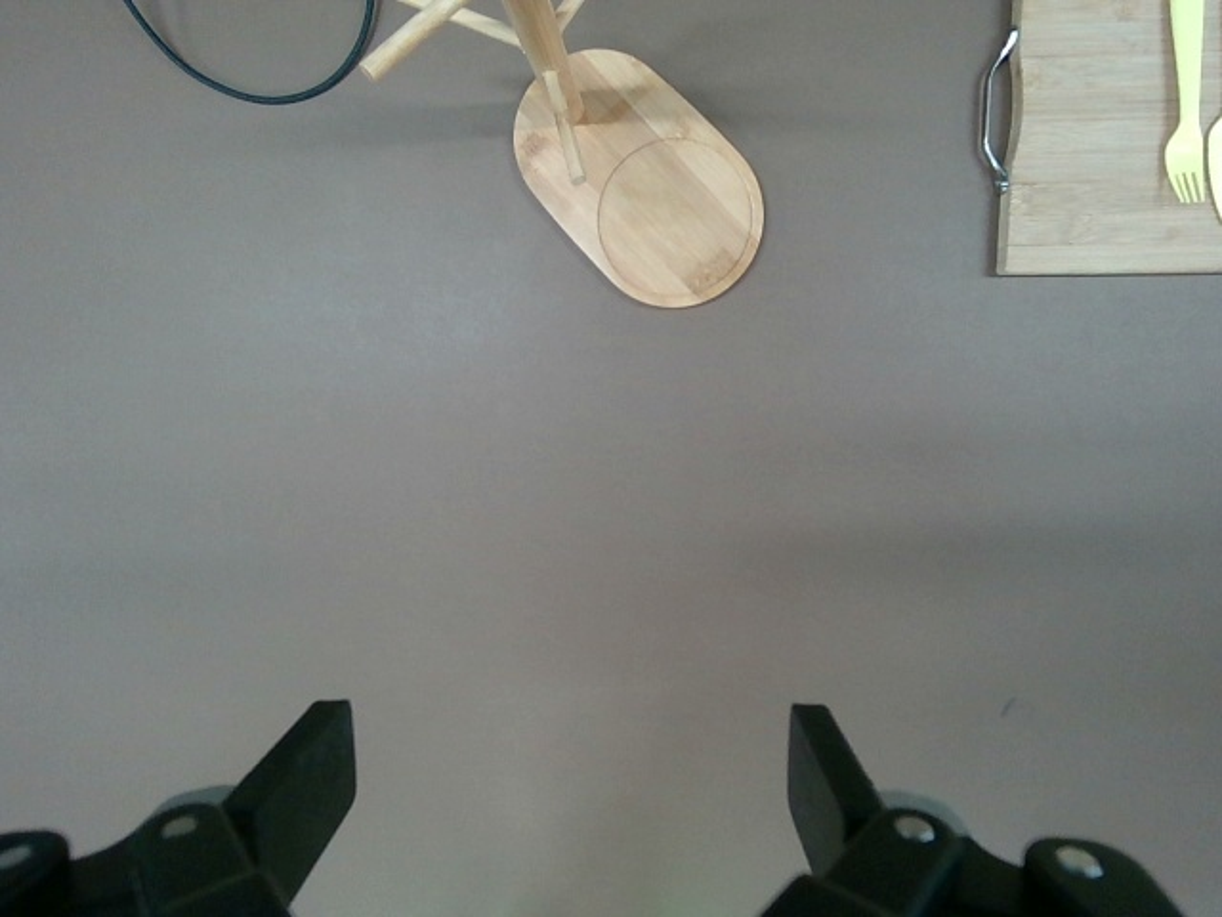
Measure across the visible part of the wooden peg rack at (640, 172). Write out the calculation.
True size ≈ 12.5 cm
Edges: (531, 188), (639, 62)
Size in the image = √((639 - 531)² + (188 - 62)²) = 166 px
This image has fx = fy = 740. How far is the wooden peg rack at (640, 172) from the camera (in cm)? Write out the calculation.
Distance from the camera = focal length · true size / size in the image = 740 · 12.5 / 166 = 55.7 cm
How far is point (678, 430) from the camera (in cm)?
60.8
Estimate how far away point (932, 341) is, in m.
0.59
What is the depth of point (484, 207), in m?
0.59
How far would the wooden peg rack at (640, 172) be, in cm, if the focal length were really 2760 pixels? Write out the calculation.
Distance from the camera = focal length · true size / size in the image = 2760 · 12.5 / 166 = 207.8 cm
